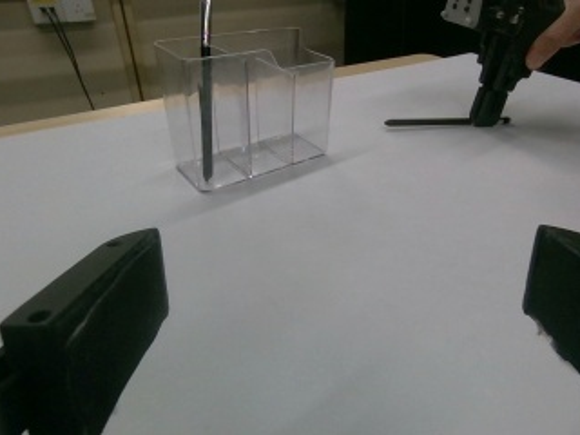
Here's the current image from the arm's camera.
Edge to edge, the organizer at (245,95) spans 134 mm.
